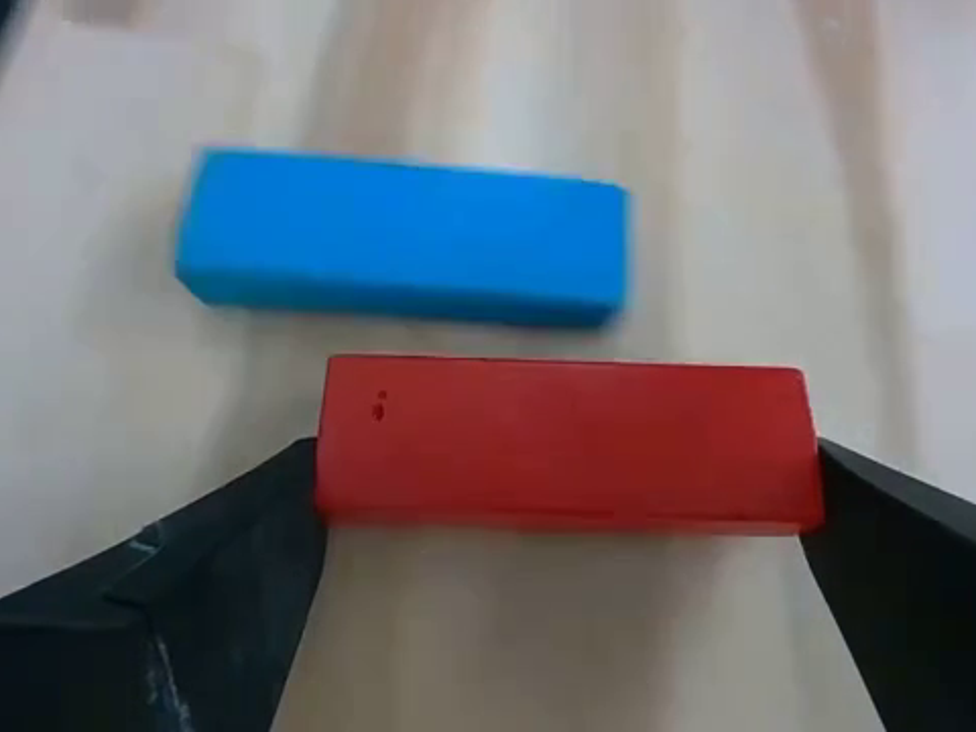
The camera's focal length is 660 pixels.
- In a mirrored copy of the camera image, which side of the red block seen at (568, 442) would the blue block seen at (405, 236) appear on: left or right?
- right
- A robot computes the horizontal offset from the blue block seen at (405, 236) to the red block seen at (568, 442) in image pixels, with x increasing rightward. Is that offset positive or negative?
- positive
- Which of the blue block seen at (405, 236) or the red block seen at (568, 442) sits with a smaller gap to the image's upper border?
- the blue block
